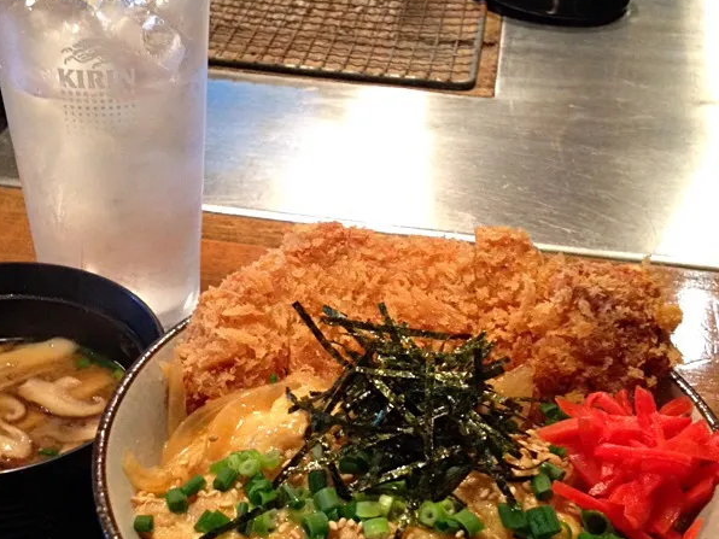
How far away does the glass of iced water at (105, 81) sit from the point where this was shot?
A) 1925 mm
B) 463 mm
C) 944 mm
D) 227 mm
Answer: B
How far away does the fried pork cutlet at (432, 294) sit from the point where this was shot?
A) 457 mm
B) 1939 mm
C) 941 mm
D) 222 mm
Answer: A
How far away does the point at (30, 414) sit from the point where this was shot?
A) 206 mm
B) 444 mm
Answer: B
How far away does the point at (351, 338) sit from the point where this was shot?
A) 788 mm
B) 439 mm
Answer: B
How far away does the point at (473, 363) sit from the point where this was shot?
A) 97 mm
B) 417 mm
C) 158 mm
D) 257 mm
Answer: B
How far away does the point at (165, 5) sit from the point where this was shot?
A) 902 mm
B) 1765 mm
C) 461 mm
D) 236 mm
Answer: C
